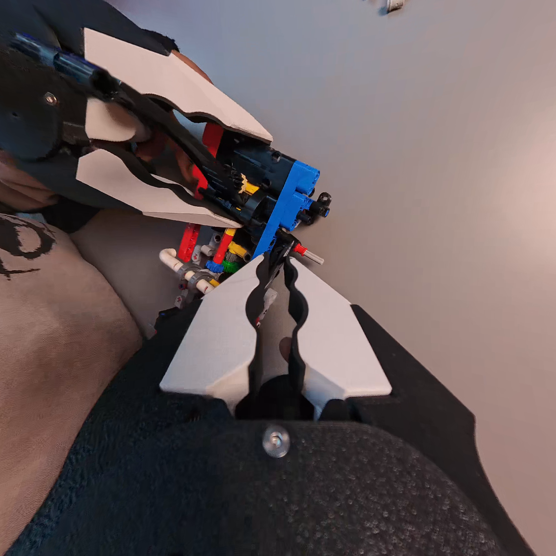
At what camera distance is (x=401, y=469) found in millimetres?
46

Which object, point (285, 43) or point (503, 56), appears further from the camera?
point (285, 43)

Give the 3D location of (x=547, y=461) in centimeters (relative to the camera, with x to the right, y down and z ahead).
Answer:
(16.8, 11.5, 14.6)

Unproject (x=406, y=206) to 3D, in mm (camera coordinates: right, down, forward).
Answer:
(88, -49, 160)

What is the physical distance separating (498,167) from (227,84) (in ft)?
0.698

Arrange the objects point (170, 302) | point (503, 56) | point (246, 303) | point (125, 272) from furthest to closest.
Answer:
1. point (125, 272)
2. point (170, 302)
3. point (503, 56)
4. point (246, 303)

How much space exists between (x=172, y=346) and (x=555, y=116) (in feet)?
0.722

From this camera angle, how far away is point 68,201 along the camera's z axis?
28.8cm

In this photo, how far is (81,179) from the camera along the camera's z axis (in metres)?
0.142

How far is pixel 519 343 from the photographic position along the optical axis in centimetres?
14.4

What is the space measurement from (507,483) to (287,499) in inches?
8.39

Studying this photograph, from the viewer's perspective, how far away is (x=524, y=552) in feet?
0.131

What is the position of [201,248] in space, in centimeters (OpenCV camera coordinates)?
(-6.7, -2.6, 20.2)

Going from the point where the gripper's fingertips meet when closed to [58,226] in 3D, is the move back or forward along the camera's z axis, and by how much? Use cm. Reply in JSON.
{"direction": "forward", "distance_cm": 15.1}

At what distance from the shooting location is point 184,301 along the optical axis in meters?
0.216

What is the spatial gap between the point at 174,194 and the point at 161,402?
0.125m

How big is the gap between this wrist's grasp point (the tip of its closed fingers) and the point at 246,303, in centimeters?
6.5

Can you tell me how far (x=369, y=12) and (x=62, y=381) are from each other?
15.08 inches

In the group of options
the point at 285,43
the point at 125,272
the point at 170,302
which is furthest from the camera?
the point at 125,272

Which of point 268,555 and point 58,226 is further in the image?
point 58,226

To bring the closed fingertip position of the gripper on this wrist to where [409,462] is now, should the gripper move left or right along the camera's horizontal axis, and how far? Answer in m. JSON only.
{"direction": "right", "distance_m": 0.026}

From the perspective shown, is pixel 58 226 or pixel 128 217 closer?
pixel 128 217

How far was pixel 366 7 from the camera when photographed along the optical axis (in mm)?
155

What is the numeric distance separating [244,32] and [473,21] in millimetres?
160

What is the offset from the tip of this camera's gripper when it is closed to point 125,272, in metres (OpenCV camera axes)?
(-0.189, 0.008, 0.137)

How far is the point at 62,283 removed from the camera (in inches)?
10.67

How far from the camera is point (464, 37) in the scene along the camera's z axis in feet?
0.450
